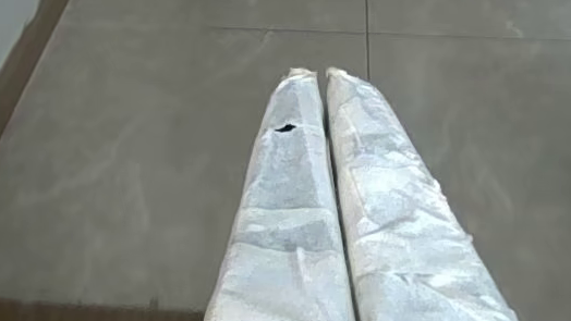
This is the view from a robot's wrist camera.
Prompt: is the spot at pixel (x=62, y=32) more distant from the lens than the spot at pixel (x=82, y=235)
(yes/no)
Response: Yes

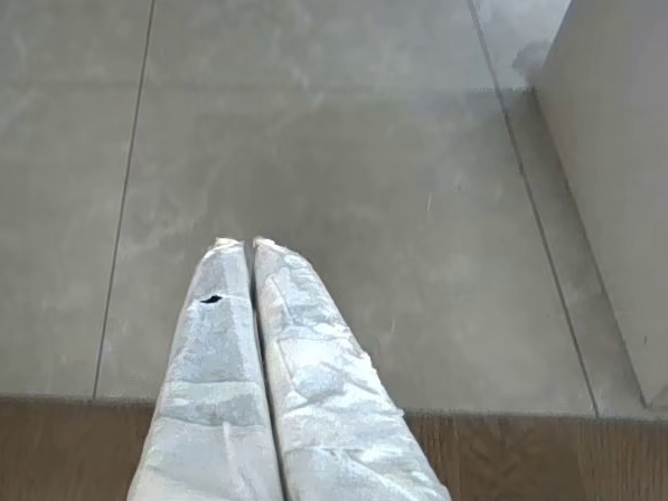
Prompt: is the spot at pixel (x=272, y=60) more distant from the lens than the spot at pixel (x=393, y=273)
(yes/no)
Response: Yes

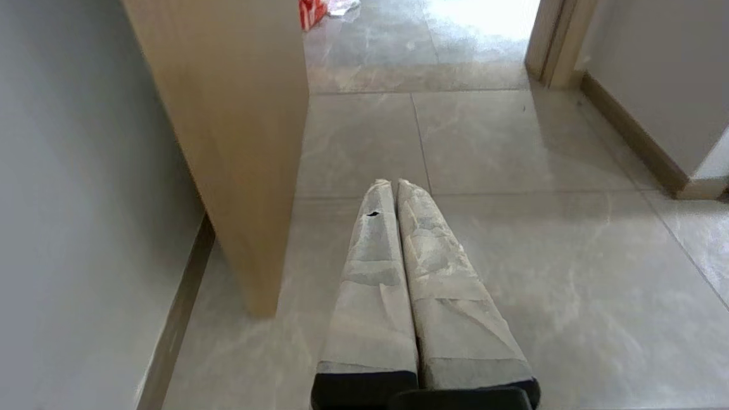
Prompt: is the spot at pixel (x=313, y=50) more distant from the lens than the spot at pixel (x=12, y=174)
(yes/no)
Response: Yes

